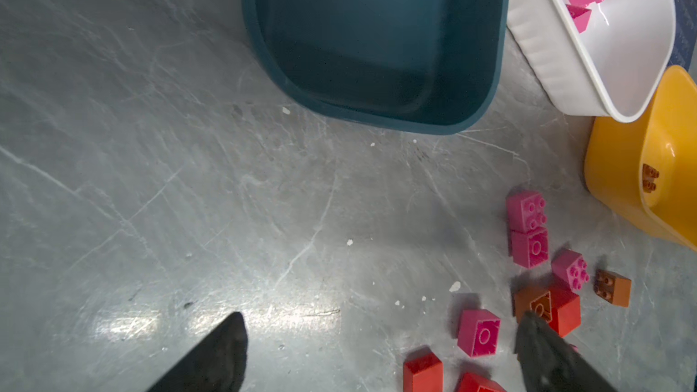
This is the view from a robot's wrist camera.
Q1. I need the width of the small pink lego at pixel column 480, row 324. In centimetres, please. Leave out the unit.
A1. 3.8

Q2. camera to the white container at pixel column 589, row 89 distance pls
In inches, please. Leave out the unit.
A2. 11.1

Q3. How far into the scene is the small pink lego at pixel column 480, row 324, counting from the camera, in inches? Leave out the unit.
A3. 10.9

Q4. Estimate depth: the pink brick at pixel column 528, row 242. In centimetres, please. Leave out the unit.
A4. 29.7

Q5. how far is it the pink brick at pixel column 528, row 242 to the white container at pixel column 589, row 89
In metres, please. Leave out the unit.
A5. 0.146

